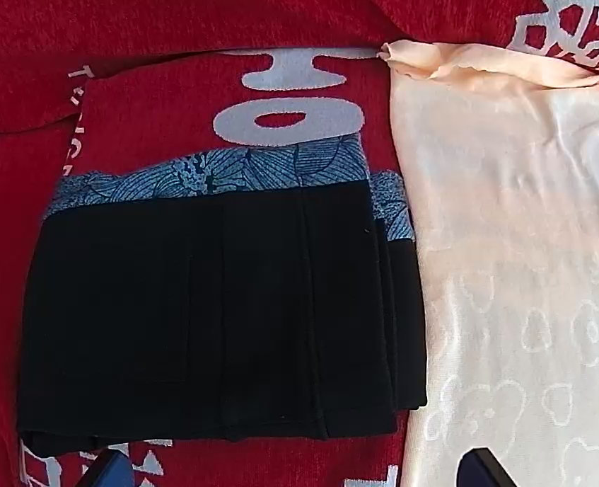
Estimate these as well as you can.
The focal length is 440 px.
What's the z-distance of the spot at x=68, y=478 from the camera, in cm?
approx. 31 centimeters

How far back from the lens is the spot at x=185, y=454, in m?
approx. 0.30 meters

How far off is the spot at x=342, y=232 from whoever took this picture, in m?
approx. 0.28 meters

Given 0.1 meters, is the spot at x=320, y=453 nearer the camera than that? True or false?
false

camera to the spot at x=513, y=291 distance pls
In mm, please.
approx. 311 millimeters

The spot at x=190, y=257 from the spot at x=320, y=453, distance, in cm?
approx. 17 centimeters

